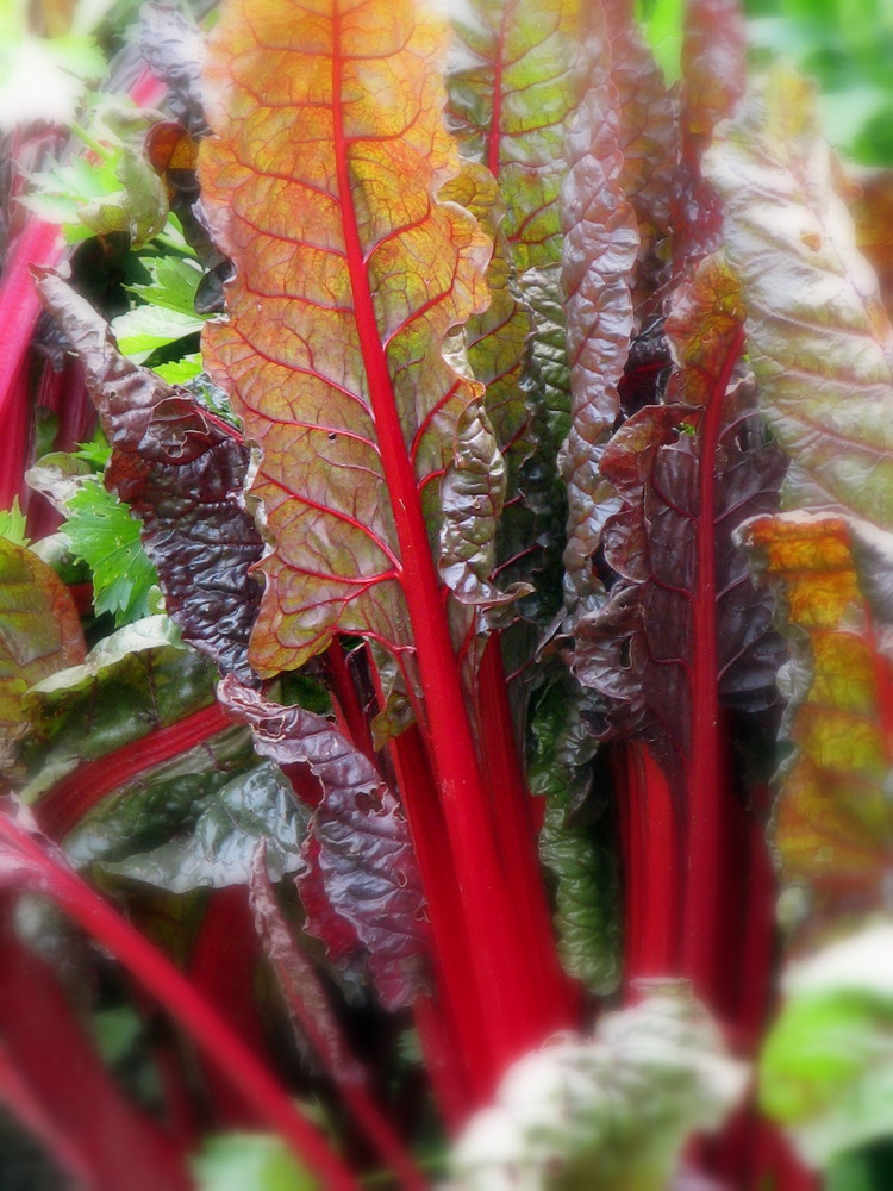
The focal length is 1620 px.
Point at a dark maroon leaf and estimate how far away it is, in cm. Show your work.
Pixel: (174, 485)
Edge pixels: (45, 270), (249, 678)
Apparent size = sqrt((249 - 45)^2 + (678 - 270)^2) = 456 px
Actual size: about 16.1 cm
Depth = focal length * actual size / apparent size = 1620 * 16.1 / 456 = 57.2 cm
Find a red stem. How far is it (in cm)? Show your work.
Pixel: (123, 769)
Edge pixels: (39, 820), (220, 710)
Apparent size = sqrt((220 - 39)^2 + (820 - 710)^2) = 212 px
Actual size: about 7.9 cm
Depth = focal length * actual size / apparent size = 1620 * 7.9 / 212 = 60.4 cm
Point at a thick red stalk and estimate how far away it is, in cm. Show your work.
Pixel: (706, 728)
Edge pixels: (701, 995), (739, 328)
Apparent size = sqrt((739 - 701)^2 + (995 - 328)^2) = 668 px
Actual size: about 22.5 cm
Depth = focal length * actual size / apparent size = 1620 * 22.5 / 668 = 54.6 cm
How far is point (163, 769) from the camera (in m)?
0.606
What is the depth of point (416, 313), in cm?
53.4
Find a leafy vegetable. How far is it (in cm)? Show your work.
Pixel: (111, 553)
Edge pixels: (83, 482), (137, 619)
Apparent size = sqrt((137 - 83)^2 + (619 - 482)^2) = 147 px
Actual size: about 5.7 cm
Depth = focal length * actual size / apparent size = 1620 * 5.7 / 147 = 62.8 cm
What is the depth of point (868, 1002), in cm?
39.5
